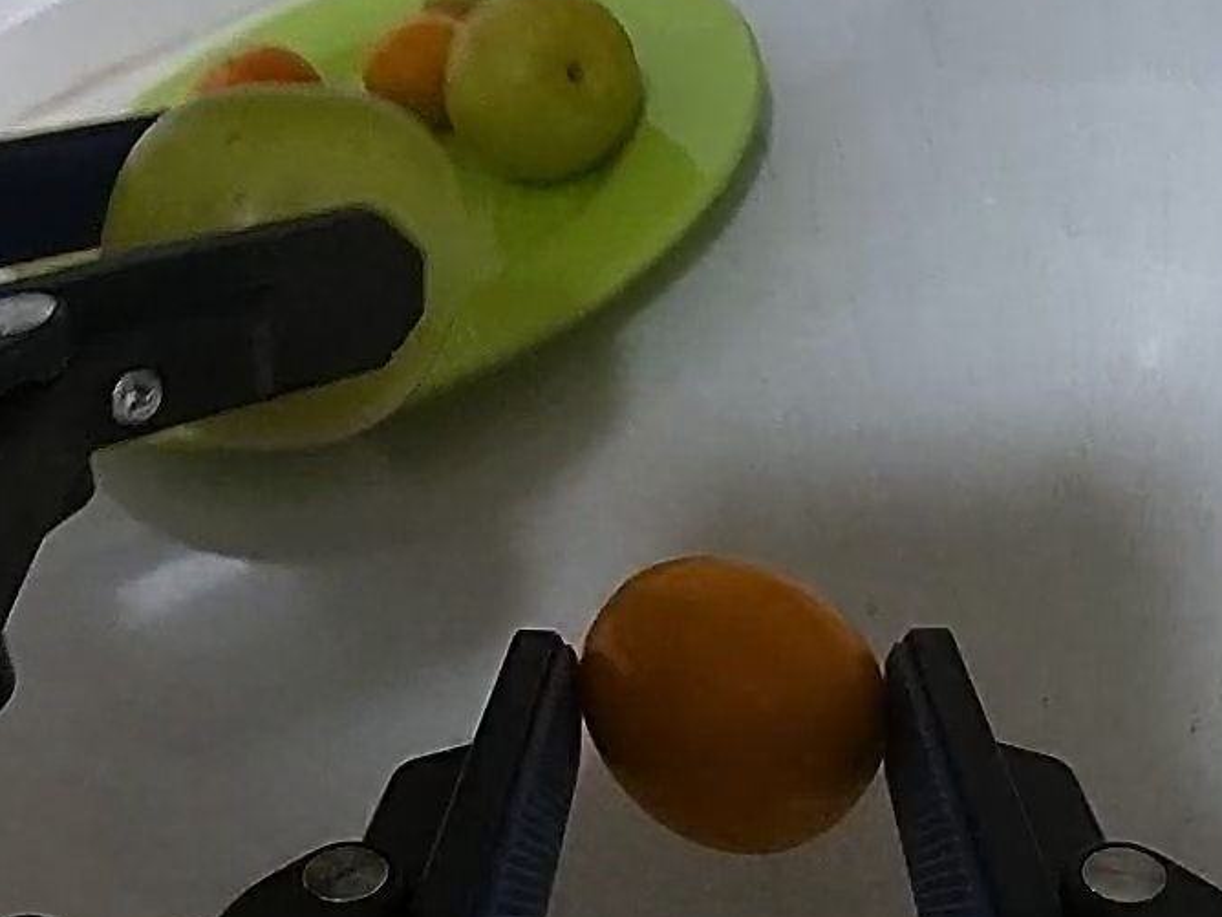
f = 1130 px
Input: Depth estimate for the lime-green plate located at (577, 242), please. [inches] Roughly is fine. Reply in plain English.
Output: The camera sees the lime-green plate located at (577, 242) at a depth of 10 inches.
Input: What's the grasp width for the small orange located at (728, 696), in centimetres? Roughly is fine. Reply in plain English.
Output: The span of the small orange located at (728, 696) from edge to edge is 3 centimetres.
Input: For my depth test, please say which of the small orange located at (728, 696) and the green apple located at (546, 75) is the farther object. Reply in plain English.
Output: Looking at the small orange located at (728, 696) and the green apple located at (546, 75), the one further back is the green apple.
